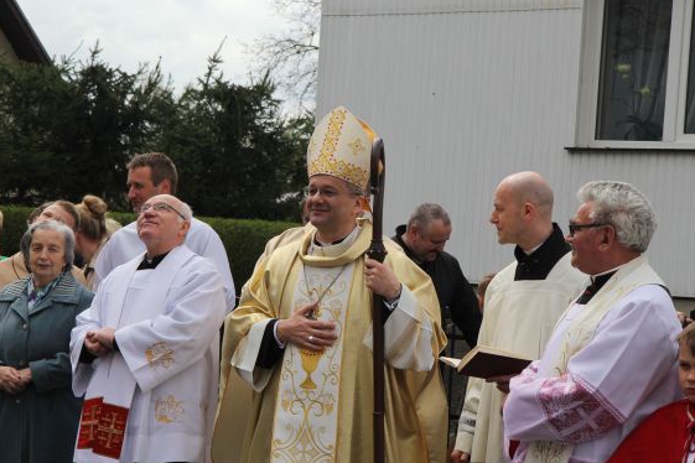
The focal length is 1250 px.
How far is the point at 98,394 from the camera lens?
6.52m

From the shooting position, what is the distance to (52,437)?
6951 millimetres

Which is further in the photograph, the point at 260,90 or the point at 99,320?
the point at 260,90

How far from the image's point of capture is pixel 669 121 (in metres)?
10.7

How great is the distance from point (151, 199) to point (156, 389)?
1.04 m

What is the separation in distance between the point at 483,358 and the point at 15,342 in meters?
3.09

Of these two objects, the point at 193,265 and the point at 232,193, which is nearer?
the point at 193,265

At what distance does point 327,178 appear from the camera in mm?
5912

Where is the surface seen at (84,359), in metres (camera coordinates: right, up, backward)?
(-1.39, -0.68, -6.60)

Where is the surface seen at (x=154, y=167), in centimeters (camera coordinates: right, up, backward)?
(-121, 40, -776)

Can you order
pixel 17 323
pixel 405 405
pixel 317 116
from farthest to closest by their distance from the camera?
pixel 317 116 → pixel 17 323 → pixel 405 405

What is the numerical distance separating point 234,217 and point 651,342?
15.0m

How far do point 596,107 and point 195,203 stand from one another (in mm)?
9611

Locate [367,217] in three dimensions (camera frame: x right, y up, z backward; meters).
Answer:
(0.10, 0.07, -6.13)

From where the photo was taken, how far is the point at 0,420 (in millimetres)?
6961

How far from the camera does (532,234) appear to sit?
585 cm

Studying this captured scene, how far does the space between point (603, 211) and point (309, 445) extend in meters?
1.85

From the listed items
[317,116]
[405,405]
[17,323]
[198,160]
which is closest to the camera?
[405,405]

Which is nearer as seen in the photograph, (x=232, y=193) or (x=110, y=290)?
(x=110, y=290)

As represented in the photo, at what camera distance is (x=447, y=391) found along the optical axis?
9.35 meters

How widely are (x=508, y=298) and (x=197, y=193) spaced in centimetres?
1388

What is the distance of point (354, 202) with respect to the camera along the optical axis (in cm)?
600

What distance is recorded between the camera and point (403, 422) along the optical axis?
5860 mm
